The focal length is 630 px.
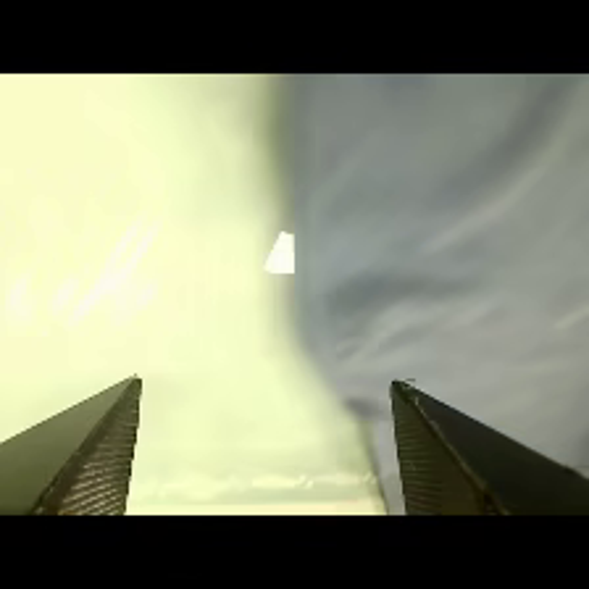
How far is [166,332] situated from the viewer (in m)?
0.220

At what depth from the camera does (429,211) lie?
0.212 metres

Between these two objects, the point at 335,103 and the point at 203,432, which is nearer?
the point at 335,103

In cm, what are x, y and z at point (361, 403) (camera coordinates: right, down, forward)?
(3.8, 4.4, 27.8)

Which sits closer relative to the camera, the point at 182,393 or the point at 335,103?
the point at 335,103

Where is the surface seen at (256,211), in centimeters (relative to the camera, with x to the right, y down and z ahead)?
(-0.6, -2.9, 19.5)

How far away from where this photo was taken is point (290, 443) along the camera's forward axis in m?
0.285

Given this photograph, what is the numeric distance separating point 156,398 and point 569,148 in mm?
171

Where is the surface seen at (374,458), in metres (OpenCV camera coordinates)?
(0.050, 0.077, 0.314)

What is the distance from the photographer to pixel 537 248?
0.238 m

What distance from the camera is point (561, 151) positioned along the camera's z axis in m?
0.210

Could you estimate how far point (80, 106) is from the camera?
161mm

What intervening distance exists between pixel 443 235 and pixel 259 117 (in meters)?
0.083

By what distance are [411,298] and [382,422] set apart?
7.8cm

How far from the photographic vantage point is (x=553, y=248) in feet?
0.787

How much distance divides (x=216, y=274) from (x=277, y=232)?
2.5 centimetres

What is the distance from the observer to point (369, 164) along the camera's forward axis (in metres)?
0.194

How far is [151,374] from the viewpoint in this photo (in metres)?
0.232

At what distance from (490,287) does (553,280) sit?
0.093ft

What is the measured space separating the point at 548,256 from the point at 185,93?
6.06 inches
